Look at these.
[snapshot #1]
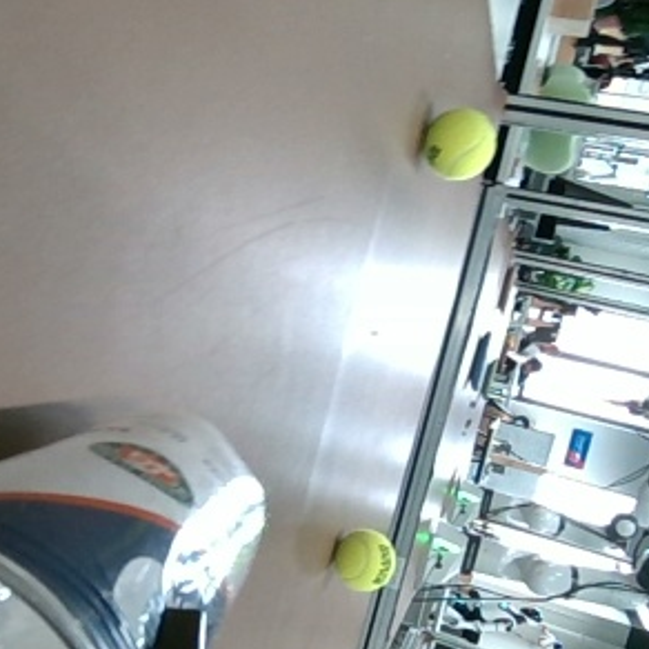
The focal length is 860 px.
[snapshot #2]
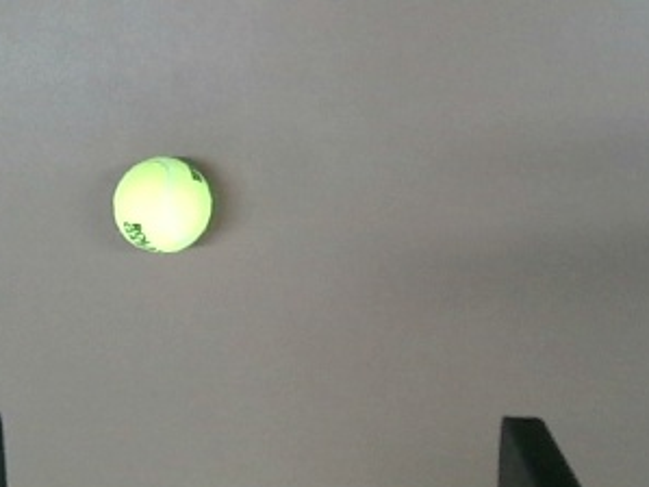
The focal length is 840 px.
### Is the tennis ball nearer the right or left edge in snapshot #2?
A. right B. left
B

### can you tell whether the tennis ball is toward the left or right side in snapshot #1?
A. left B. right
B

